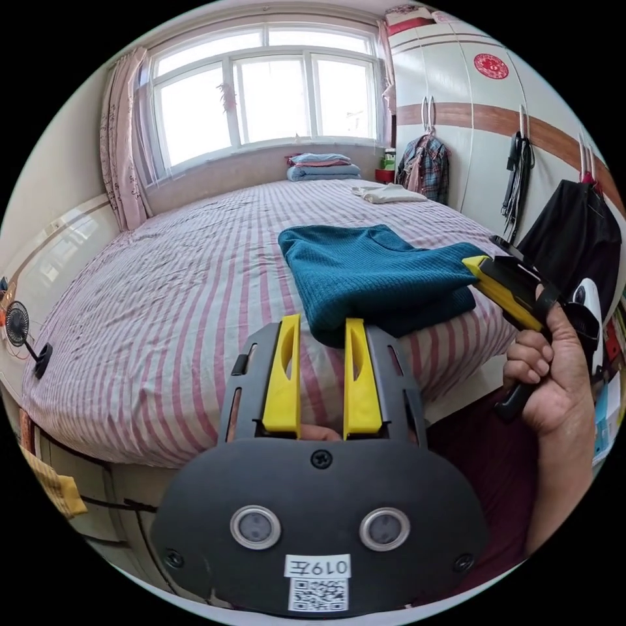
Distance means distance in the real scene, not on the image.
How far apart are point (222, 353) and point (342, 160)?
2.59m

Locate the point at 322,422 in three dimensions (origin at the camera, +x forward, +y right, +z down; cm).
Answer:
(28.4, 1.1, 18.1)

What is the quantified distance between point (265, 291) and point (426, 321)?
14.37 inches

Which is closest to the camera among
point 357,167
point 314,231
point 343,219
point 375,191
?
point 314,231

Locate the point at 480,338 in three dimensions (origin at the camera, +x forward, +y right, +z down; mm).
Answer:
(347, 411, 54)

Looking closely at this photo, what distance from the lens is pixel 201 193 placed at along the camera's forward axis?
2.08 meters

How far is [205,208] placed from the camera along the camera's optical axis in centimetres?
145.8

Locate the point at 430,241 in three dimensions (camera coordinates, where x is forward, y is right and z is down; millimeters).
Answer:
(593, 442, -290)

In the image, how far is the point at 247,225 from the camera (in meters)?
0.85

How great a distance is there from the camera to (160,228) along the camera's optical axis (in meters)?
1.29

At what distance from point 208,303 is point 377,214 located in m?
0.87

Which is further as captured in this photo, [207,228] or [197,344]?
[207,228]

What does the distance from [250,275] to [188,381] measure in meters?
0.33

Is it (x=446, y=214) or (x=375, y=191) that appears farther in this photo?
(x=375, y=191)

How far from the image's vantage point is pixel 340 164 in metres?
1.85

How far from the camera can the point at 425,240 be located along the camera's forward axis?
1.967 ft

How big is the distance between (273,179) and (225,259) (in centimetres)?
253.8

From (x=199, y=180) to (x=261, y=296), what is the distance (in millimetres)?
2984

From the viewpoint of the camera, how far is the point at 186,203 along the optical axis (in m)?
2.07

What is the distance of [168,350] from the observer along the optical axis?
1.077 feet

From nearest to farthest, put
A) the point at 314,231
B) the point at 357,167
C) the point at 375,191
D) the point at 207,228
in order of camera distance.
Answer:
the point at 314,231
the point at 207,228
the point at 375,191
the point at 357,167

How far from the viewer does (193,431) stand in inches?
9.91
